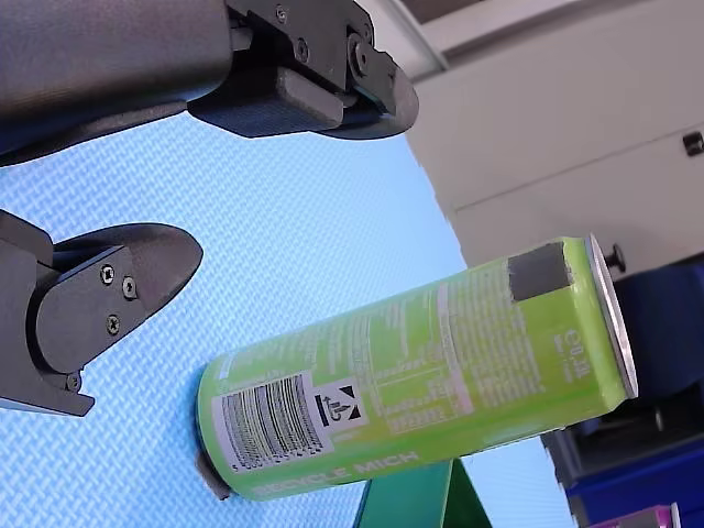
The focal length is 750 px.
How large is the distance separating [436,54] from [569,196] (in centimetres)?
65.3

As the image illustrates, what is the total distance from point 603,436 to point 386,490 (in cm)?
284.3

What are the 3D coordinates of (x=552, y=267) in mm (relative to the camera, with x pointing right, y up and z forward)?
(72, 10, 202)

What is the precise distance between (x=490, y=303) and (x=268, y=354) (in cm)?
7.7

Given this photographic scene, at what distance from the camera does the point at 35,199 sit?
216mm

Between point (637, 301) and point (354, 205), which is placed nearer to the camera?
point (354, 205)

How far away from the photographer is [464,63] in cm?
230.5

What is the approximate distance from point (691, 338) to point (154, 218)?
2.240 meters

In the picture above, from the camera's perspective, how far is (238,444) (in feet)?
0.792

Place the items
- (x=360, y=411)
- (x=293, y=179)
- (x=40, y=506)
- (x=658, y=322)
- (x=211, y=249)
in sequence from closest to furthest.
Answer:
1. (x=40, y=506)
2. (x=360, y=411)
3. (x=211, y=249)
4. (x=293, y=179)
5. (x=658, y=322)

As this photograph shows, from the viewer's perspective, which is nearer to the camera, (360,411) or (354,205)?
(360,411)

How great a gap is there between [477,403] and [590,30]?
7.528ft

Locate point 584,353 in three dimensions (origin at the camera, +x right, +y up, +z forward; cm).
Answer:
(7.8, -1.4, 19.2)

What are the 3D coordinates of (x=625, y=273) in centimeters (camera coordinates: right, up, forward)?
(103.9, 9.0, 217.3)

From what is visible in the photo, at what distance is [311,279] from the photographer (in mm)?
372

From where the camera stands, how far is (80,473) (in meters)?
0.200

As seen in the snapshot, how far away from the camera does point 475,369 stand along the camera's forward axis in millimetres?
206

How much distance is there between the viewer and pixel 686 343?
2.082 meters

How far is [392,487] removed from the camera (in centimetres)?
33.7

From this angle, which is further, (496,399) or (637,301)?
(637,301)

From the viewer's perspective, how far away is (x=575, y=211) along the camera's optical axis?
2.360 m

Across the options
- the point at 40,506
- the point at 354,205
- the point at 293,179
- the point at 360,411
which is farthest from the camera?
the point at 354,205

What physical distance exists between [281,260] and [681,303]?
214.9 centimetres
